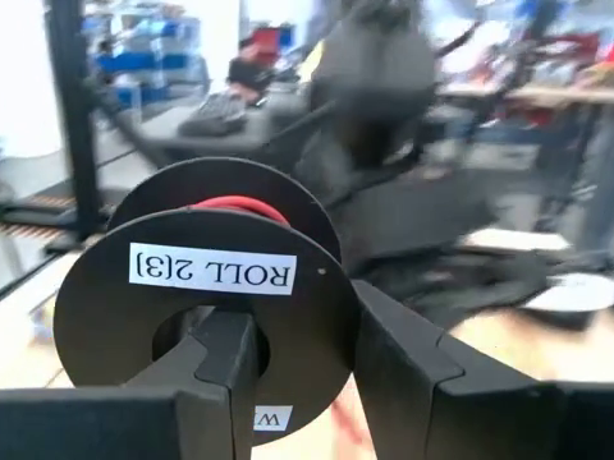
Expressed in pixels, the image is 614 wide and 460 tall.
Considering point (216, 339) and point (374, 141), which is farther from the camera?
point (374, 141)

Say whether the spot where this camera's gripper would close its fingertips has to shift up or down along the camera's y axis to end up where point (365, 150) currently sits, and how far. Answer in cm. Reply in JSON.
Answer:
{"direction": "up", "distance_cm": 6.4}

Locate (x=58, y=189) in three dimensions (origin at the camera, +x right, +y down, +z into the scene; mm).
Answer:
(-1934, -314, 3041)

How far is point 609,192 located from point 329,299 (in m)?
2.821

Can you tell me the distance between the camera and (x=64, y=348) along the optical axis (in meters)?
0.089

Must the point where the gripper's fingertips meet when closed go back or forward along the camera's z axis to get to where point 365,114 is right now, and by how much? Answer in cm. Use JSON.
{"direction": "forward", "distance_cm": 11.3}

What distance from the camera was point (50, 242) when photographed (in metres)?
0.591

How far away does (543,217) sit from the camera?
3021 millimetres

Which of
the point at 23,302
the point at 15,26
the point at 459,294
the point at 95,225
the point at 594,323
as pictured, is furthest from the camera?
the point at 15,26

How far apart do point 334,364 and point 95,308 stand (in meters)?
0.055

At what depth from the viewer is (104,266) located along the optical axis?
0.270 feet

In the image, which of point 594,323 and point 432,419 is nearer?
point 432,419

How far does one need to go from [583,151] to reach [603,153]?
0.462m

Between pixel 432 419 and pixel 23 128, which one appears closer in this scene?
pixel 432 419

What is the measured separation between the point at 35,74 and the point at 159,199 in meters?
4.213

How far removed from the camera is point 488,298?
0.752 ft

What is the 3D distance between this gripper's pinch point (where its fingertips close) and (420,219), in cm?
12.2

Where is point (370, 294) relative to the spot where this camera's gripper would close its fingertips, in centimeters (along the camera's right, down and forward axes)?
(1.4, -0.4, -1.4)

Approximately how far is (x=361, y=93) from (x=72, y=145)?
51.4 centimetres

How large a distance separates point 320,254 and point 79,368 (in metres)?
0.061

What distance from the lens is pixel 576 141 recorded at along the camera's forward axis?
2854mm

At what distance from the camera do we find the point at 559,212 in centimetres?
295.8

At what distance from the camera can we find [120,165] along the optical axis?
366.7cm

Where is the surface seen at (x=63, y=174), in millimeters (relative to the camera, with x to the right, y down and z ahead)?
(-2051, -469, 3297)

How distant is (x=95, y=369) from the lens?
0.300ft

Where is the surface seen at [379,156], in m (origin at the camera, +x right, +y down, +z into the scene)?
(0.040, -0.042, 0.241)

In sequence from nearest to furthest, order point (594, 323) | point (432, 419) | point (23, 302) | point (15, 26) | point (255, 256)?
1. point (432, 419)
2. point (255, 256)
3. point (23, 302)
4. point (594, 323)
5. point (15, 26)
